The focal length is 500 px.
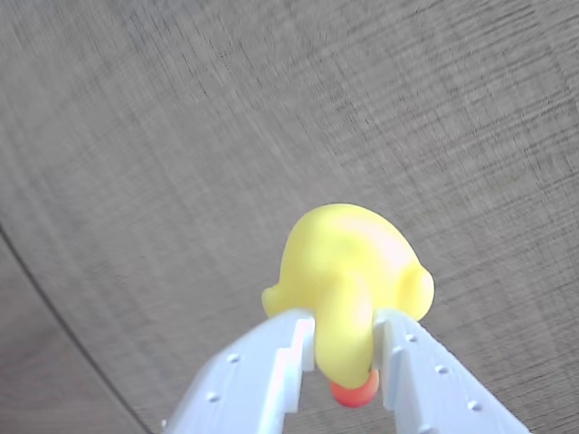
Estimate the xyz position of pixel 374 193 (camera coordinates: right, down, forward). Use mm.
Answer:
(16, -7, 166)

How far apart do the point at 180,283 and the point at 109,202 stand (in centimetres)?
4.7

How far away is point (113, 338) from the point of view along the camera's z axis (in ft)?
0.75

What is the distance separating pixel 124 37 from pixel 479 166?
0.13 m

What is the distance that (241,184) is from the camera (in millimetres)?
175

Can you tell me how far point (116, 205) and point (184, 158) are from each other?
4.4 cm

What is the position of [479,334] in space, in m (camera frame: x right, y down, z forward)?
(0.060, 0.047, 0.182)

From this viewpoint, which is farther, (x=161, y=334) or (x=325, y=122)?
(x=161, y=334)

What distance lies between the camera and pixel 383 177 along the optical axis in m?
0.16

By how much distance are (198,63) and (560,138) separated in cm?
12.3

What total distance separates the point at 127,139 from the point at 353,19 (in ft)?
0.32

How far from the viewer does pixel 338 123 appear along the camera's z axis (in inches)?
6.17

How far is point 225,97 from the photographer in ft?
0.53

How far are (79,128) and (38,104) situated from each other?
29 millimetres

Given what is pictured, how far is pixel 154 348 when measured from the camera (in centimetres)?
22.3

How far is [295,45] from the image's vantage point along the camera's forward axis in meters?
0.15

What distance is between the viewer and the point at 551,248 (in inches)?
6.26

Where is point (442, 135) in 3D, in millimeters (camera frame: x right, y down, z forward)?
(37, -25, 151)

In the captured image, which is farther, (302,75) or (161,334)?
(161,334)

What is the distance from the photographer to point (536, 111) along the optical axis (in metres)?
0.14
